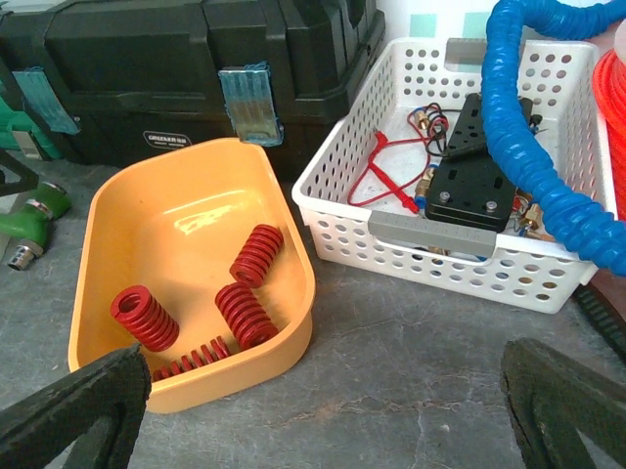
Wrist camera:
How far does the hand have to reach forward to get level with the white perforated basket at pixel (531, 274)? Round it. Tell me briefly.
6 inches more.
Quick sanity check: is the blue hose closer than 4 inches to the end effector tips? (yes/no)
no
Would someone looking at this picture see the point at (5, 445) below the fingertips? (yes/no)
Yes.
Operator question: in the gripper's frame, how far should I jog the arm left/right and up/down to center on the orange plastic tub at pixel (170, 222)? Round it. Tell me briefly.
The gripper should go 6 inches left and 4 inches down.
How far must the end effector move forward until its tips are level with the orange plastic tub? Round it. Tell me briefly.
Approximately 11 inches.
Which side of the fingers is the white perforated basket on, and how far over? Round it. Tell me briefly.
Estimate: 6 inches right.
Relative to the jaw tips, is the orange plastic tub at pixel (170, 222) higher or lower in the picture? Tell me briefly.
The orange plastic tub at pixel (170, 222) is higher in the picture.
